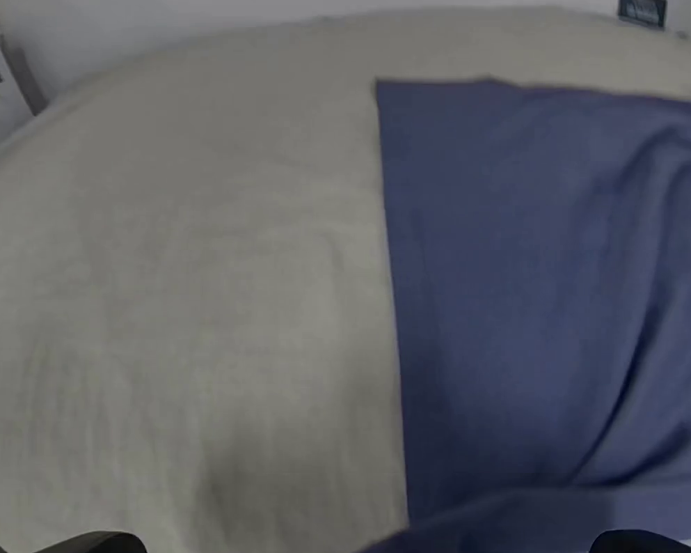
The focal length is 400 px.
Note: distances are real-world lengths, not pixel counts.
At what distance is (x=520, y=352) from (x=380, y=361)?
2.75 inches

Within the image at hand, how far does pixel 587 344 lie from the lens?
17.4 centimetres

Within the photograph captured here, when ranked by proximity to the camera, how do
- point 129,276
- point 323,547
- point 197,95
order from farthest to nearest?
point 197,95 > point 129,276 > point 323,547

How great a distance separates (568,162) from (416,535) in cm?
28.7

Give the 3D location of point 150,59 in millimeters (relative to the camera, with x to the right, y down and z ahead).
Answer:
(-495, -570, 849)

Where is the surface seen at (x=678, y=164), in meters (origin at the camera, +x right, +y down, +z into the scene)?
(0.291, -0.115, 0.263)

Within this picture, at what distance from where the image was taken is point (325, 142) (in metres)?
0.334

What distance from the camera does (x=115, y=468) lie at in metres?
0.163

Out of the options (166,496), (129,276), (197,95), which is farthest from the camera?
(197,95)

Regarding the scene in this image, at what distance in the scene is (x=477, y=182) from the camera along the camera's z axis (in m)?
0.268

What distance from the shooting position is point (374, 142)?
325mm

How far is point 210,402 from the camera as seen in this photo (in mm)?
182

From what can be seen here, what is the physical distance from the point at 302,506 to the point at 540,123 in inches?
13.90

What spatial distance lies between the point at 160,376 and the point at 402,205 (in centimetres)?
18.3

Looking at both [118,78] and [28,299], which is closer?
[28,299]

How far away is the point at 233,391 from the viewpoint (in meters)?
0.185

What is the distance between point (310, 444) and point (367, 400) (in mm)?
33

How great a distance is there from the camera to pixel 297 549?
13.0cm

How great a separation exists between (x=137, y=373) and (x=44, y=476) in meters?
0.087

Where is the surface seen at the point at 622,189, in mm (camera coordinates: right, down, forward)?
(206, -74, 247)

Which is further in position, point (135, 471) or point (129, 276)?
point (129, 276)

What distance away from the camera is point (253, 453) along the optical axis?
0.161 m

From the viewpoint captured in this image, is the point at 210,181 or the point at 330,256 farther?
the point at 210,181
